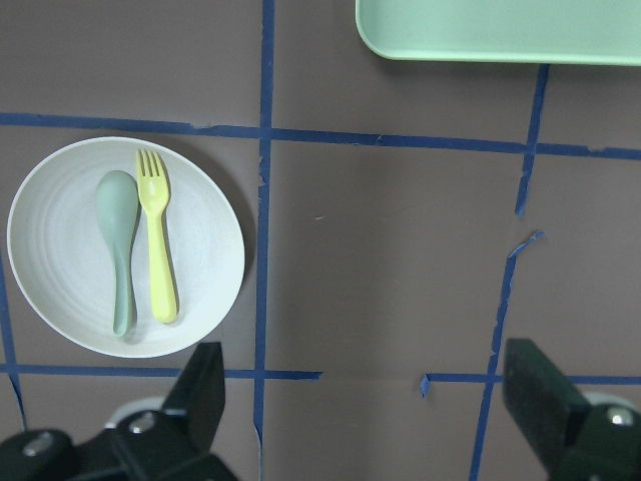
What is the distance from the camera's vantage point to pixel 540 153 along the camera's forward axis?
0.424 metres

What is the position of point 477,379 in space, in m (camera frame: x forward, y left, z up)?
(0.484, -0.154, -0.145)

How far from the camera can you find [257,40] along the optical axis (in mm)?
383

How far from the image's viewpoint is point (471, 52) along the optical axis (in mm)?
393

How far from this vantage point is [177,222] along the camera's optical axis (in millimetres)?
422

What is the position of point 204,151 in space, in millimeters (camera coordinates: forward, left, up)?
(407, 108, 76)

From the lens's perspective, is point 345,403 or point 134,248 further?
point 345,403

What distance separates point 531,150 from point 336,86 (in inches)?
7.30

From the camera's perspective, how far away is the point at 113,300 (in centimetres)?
43.6

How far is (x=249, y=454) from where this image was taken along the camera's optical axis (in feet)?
1.614

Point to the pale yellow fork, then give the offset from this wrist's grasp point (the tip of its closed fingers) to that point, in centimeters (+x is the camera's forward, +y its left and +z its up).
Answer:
(157, 241), offset (25.6, 16.3, 3.7)

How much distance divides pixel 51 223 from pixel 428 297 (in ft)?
1.145

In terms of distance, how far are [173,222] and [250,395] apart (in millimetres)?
190

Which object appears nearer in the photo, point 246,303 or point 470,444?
point 246,303

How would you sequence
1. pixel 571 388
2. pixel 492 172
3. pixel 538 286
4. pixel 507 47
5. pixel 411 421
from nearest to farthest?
1. pixel 571 388
2. pixel 507 47
3. pixel 492 172
4. pixel 538 286
5. pixel 411 421

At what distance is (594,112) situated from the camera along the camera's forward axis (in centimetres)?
41.8

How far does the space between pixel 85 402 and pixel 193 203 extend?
0.235 meters

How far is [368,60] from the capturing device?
0.393 m
